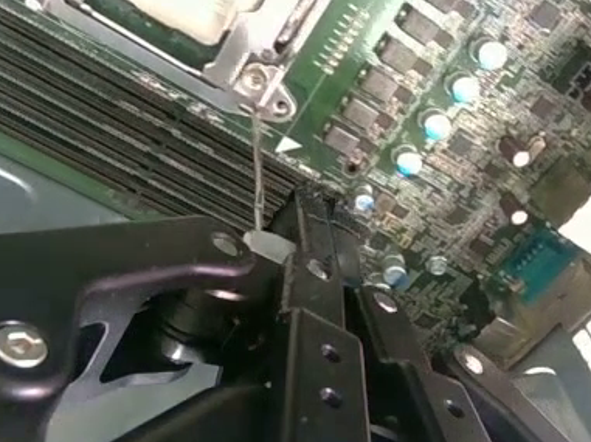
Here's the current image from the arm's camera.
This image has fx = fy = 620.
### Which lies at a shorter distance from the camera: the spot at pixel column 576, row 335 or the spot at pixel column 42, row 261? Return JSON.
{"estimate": "spot at pixel column 42, row 261"}

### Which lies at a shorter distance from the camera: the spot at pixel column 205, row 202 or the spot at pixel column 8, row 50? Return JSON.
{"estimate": "spot at pixel column 8, row 50"}

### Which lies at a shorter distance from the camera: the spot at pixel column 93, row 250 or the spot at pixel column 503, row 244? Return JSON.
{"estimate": "spot at pixel column 93, row 250"}

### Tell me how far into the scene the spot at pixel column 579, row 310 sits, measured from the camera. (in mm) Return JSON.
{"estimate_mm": 206}

